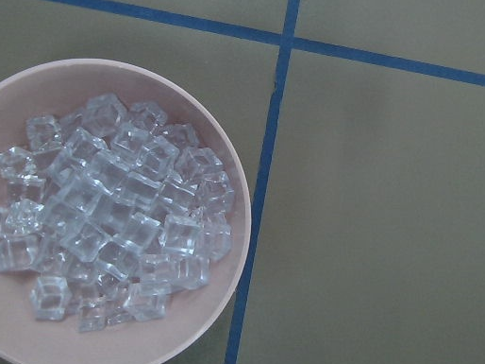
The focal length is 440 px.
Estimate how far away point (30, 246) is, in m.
0.315
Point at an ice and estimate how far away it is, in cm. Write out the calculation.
Position in the image: (51, 295)
Edge pixels: (50, 276), (50, 320)
Size in pixels = 320 - 276 = 44 px
Actual size ≈ 3.1 cm
Distance = focal length * actual size / size in pixels = 440 * 3.1 / 44 = 31.0 cm
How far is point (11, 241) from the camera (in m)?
0.313
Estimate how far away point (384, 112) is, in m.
0.384
